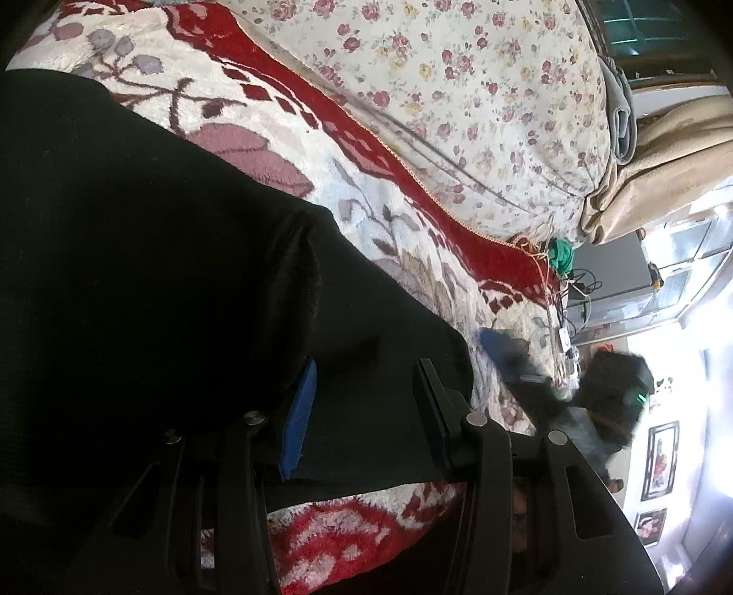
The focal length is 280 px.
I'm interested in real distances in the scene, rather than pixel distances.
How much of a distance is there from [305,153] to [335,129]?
0.088 meters

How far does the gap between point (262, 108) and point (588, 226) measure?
902mm

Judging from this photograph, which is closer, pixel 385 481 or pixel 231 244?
pixel 231 244

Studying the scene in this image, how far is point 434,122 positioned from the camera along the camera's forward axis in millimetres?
355

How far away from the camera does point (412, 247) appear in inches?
10.50

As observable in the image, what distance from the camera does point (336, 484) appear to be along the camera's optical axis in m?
0.122

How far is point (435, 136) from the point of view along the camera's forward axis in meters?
0.370

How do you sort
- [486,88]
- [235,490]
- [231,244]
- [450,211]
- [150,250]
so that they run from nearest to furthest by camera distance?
[235,490] → [150,250] → [231,244] → [486,88] → [450,211]

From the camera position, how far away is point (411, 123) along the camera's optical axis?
344 mm

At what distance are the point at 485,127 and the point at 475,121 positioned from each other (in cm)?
3.1

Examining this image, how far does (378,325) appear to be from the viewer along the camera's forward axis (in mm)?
154

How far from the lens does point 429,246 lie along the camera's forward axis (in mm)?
322

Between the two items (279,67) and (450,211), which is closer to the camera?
(279,67)

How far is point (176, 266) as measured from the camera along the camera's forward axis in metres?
0.088

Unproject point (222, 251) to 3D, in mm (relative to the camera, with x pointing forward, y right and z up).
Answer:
(101, -55, 19)

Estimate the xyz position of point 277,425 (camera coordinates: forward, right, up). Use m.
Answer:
(0.074, -0.025, -0.037)

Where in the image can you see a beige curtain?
[664, 174]

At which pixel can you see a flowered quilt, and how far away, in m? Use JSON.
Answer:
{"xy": [458, 91], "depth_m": 0.331}

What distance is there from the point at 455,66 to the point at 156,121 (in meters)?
0.414
